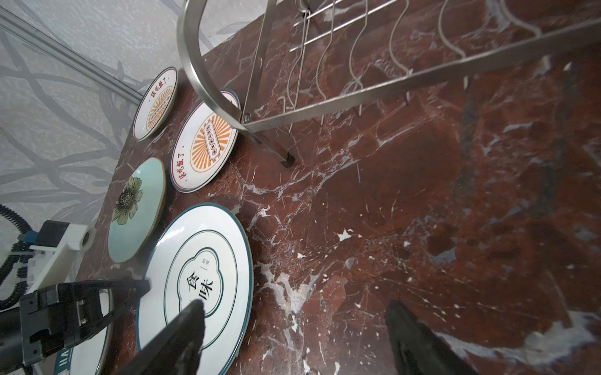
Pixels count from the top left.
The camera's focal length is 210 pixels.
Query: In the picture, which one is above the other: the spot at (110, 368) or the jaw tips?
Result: the jaw tips
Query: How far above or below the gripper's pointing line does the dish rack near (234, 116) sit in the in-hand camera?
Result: 2.3 inches up
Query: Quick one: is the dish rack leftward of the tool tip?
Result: yes
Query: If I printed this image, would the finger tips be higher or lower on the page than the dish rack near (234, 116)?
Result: lower
